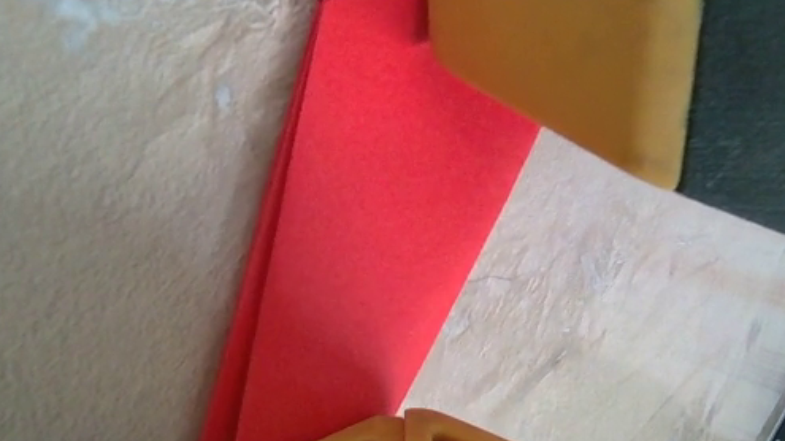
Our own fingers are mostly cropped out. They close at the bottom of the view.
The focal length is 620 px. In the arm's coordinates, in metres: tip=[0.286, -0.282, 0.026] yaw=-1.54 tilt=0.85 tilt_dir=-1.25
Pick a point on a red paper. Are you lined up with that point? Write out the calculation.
Red paper: pixel (398, 162)
Spot straight below the gripper: (365, 419)
Error right in the image ≈ 0.005 m
Error up in the image ≈ 0.041 m
Image right, in the arm's axes = (cos(yaw), sin(yaw)) = (cos(-1.54), sin(-1.54)) = (0.031, -1.000)
Image up, in the arm's axes = (-sin(yaw), cos(yaw)) = (1.000, 0.031)
Move = error right × image right + error up × image up = 0.005 × (0.031, -1.000) + 0.041 × (1.000, 0.031) = (0.041, -0.004) m
Target = tip + move = (0.286, -0.282) + (0.041, -0.004) = (0.327, -0.286) m
Length of the move = √(0.041² + (-0.004)²) = 0.041 m
Lined up (within 0.02 m)? 0.041 ≥ 0.02, so no
